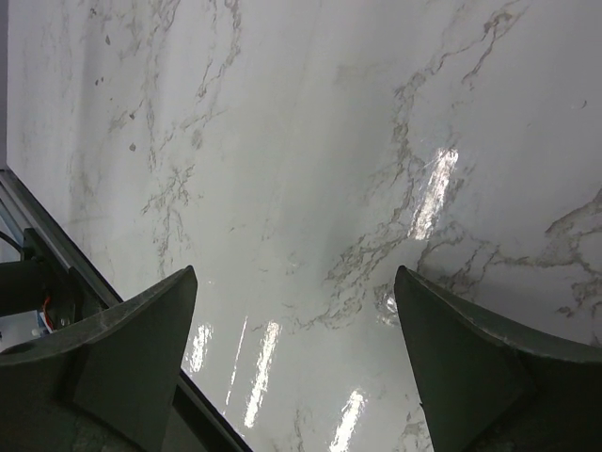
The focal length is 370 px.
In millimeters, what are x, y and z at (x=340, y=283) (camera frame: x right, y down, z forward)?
(20, 27, 177)

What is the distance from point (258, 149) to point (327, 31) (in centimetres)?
7.0

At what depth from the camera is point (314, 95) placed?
0.179 meters

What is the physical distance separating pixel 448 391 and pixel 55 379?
9.1 cm

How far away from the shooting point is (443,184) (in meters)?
0.142

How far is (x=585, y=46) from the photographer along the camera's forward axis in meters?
0.111

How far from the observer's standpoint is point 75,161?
1.287 feet

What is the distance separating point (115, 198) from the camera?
1.096 feet

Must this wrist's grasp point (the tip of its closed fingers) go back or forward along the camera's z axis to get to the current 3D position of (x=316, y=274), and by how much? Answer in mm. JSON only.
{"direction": "forward", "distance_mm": 37}

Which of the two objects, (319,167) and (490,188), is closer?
(490,188)

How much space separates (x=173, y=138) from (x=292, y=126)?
4.51 inches

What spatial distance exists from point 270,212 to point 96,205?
0.246 metres

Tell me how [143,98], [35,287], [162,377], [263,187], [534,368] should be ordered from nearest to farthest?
1. [534,368]
2. [162,377]
3. [263,187]
4. [143,98]
5. [35,287]

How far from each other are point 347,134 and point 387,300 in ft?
0.253

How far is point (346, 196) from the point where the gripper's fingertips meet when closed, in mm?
48

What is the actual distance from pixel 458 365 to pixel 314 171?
0.377 ft

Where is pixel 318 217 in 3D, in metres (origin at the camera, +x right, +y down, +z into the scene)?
(0.010, -0.004, 0.183)

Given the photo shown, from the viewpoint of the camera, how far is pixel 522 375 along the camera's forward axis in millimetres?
65

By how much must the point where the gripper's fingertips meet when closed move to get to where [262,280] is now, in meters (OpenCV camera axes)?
(-0.019, 0.010, 0.064)

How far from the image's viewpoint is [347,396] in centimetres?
17.9

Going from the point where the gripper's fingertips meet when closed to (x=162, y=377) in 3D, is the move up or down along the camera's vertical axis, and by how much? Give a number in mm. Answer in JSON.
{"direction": "down", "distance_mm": 25}

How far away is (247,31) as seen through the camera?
207mm

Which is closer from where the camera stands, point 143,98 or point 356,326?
point 356,326

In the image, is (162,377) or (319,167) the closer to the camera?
(162,377)

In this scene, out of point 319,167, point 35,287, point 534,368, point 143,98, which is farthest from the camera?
point 35,287

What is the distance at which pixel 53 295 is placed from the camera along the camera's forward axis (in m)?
0.435

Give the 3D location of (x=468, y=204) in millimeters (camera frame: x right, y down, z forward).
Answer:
(63, -8, 136)
